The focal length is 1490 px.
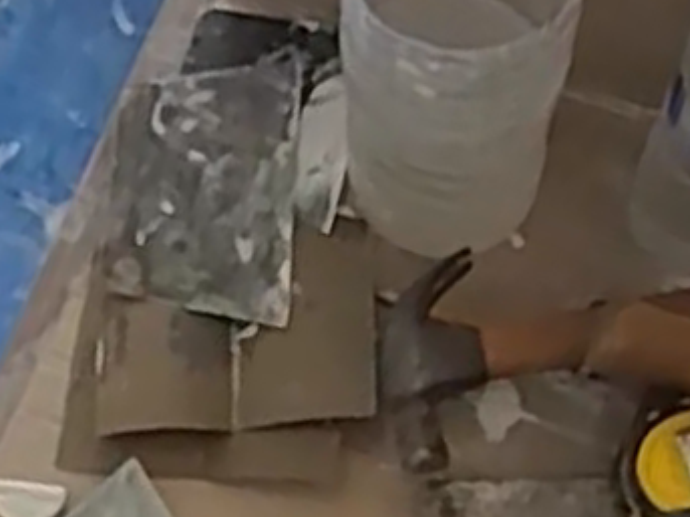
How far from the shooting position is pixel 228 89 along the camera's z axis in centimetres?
79.6

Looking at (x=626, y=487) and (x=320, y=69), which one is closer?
(x=626, y=487)

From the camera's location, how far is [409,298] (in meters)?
0.72

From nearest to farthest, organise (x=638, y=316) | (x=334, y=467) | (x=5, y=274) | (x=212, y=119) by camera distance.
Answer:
(x=638, y=316), (x=334, y=467), (x=212, y=119), (x=5, y=274)

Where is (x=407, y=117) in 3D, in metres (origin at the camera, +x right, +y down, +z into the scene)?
(0.025, -0.057, 0.609)

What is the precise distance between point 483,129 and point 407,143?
0.04 m

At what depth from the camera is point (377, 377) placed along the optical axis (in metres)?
0.71

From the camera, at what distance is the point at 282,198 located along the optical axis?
2.531 ft

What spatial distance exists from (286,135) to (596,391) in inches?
8.17

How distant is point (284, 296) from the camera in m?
0.74

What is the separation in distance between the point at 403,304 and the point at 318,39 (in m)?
0.17

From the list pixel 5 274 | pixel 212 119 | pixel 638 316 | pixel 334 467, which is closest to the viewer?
pixel 638 316

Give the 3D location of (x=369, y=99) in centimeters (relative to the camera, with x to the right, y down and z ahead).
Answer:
(1.0, -6.6, 61.7)

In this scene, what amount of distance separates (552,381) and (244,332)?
0.510ft

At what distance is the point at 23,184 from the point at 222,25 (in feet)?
1.99

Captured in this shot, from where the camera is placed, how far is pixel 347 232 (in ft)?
2.52

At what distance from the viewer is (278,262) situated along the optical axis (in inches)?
29.58

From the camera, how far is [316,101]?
0.79 m

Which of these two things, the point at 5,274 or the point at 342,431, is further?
the point at 5,274

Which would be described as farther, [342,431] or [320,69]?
[320,69]

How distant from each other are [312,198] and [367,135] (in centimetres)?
12.0

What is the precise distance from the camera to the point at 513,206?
72.6cm

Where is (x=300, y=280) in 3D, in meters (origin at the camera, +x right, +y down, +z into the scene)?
(-0.022, 0.011, 0.749)
